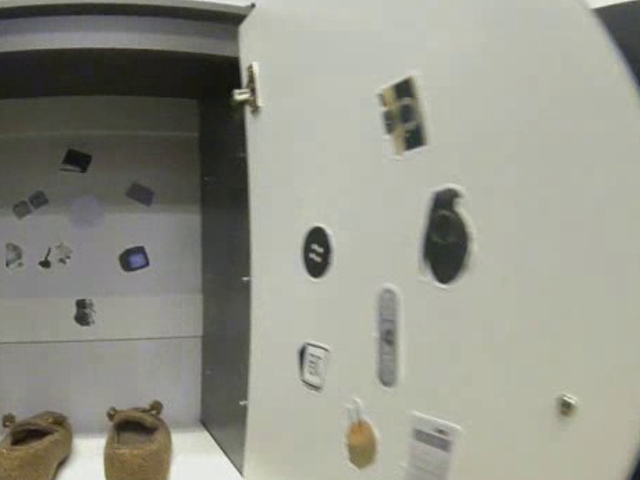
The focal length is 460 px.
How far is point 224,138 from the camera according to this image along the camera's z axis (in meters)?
0.59

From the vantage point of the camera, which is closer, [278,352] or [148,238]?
[278,352]

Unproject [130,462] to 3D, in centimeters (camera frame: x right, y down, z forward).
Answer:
(-17.8, 25.4, 37.3)

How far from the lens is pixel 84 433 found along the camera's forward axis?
0.55 m

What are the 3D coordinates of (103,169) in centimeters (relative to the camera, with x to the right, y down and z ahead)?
(-32.5, -13.9, 65.1)

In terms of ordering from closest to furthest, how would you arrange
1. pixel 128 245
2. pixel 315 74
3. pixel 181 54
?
1. pixel 315 74
2. pixel 181 54
3. pixel 128 245

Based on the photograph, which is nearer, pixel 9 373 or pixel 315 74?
pixel 315 74

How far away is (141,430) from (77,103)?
57.8 cm

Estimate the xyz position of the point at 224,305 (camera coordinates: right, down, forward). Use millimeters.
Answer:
(-125, 99, 587)

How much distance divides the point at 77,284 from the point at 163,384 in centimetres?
22.5

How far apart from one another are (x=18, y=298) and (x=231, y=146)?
39.7cm

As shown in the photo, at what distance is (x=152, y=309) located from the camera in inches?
25.45

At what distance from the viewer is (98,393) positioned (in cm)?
58.5

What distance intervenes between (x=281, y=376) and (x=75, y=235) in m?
0.44

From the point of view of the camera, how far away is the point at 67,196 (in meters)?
0.62

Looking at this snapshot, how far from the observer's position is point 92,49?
0.42 m

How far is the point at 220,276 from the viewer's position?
607 mm

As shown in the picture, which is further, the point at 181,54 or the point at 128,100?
the point at 128,100

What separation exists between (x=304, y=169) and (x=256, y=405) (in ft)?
0.81

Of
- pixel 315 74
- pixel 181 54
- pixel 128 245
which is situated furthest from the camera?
pixel 128 245

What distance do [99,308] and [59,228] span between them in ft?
0.51

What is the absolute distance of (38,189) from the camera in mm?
596

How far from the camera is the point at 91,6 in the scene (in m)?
0.41
